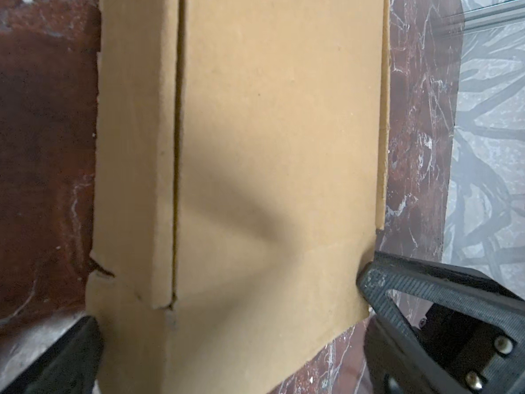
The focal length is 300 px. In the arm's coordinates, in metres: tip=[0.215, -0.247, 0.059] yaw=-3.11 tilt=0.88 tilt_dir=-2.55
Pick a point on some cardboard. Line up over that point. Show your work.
Cardboard: pixel (241, 165)
Where the gripper would land: (220, 330)
Gap right in the image ≈ 0.008 m
Gap up in the image ≈ 0.050 m
Image right, in the arm's axes = (cos(yaw), sin(yaw)) = (cos(-3.11), sin(-3.11)) = (-1.000, -0.032)
Image up, in the arm's axes = (-sin(yaw), cos(yaw)) = (0.032, -1.000)
Move = gap right × image right + gap up × image up = 0.008 × (-1.000, -0.032) + 0.050 × (0.032, -1.000) = (-0.006, -0.050) m
Goal = tip + move = (0.215, -0.247) + (-0.006, -0.050) = (0.209, -0.297) m
Distance to move = √((-0.006)² + (-0.050)²) = 0.050 m
Lined up before moving (within 0.02 m)? 0.050 ≥ 0.02, so no
